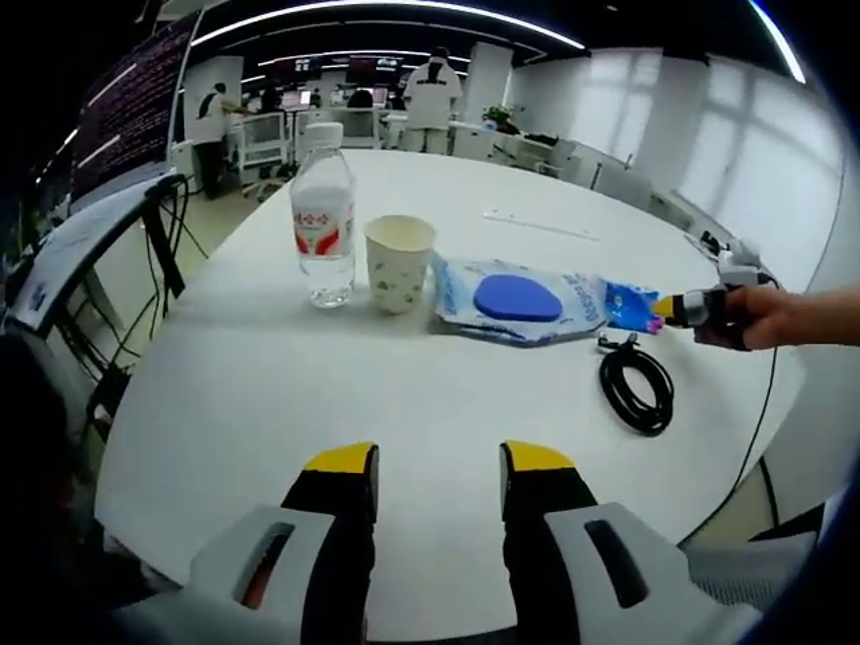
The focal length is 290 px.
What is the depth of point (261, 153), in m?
1.912
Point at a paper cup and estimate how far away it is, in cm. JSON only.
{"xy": [398, 272], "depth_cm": 24.3}
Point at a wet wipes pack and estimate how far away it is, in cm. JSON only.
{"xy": [497, 301], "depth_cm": 30.9}
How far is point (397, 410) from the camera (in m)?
0.211
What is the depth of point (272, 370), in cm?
21.5
